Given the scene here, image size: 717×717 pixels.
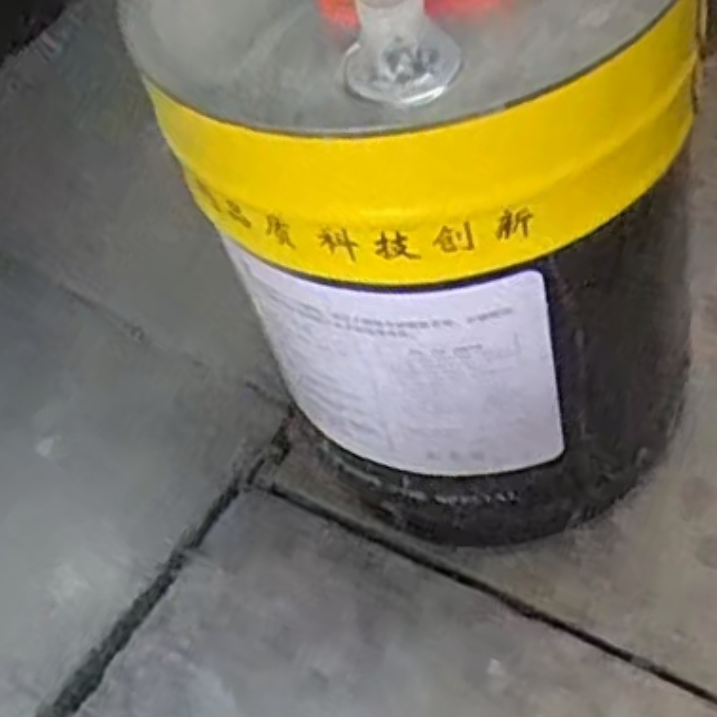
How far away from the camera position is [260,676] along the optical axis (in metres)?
0.62

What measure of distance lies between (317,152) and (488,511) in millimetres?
269

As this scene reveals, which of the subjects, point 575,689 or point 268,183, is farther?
point 575,689

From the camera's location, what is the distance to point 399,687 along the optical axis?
0.60m

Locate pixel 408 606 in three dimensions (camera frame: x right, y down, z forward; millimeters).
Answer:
(30, 146, 634)

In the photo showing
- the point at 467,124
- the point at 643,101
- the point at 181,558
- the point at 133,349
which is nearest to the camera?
the point at 467,124

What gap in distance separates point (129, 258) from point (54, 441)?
0.496ft

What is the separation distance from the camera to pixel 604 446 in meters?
0.60

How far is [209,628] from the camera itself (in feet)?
2.14

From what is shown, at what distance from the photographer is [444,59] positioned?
412 mm

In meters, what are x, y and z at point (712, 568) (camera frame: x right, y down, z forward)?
(0.205, 0.121, 0.608)

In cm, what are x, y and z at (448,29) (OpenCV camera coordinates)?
(3.8, -13.8, 43.2)

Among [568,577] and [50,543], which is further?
[50,543]

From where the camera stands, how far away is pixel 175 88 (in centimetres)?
43.4

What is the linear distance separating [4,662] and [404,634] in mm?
250

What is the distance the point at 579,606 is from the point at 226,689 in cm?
20.7

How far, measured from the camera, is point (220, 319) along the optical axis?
0.79m

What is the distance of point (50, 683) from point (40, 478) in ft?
0.51

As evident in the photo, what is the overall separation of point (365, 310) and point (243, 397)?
298 millimetres

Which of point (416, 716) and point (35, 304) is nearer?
point (416, 716)

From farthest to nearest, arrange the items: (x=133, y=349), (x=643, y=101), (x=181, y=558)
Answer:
(x=133, y=349) > (x=181, y=558) > (x=643, y=101)

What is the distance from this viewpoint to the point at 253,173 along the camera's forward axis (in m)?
0.44

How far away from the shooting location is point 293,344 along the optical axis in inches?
21.48
